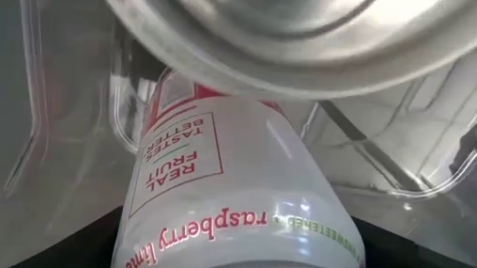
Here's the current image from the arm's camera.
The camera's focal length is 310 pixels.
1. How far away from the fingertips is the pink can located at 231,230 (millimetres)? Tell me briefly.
The separation between the fingertips and the pink can located at 231,230 measures 45 mm.
